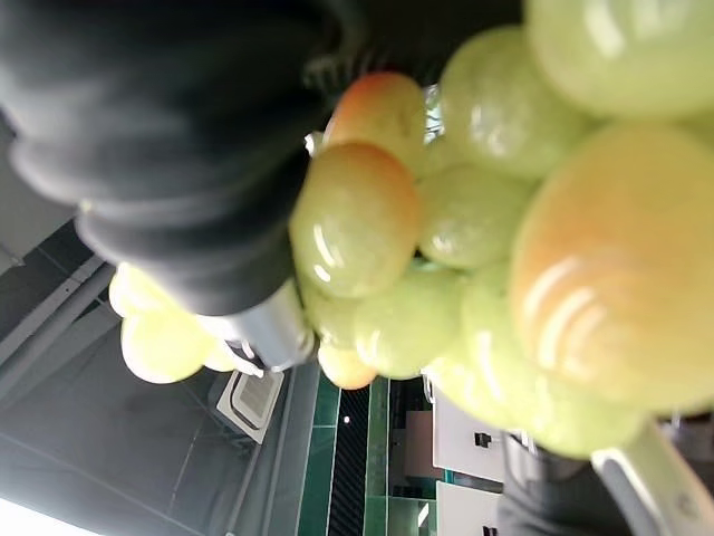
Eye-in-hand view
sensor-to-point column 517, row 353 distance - 7.0 centimeters
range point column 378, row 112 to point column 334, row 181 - 2.7 centimeters
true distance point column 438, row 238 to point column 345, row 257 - 2.0 centimeters
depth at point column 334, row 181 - 6.8 centimeters
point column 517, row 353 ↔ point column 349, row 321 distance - 3.6 centimeters
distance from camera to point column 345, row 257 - 6.8 centimeters
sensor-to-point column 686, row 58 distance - 5.5 centimeters
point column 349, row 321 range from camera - 8.4 centimeters
